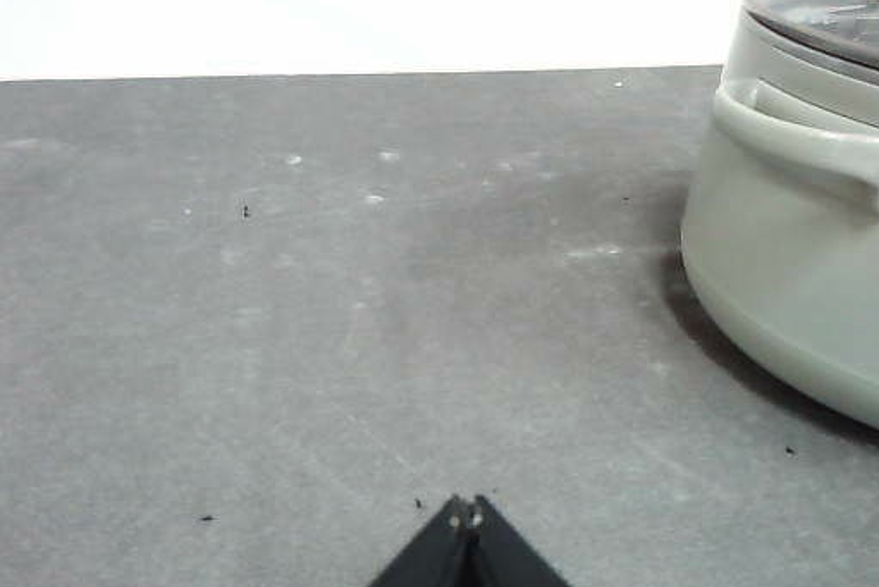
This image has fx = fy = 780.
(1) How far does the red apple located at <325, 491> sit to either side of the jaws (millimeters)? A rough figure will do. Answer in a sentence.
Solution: I don't see the red apple anywhere in the frame.
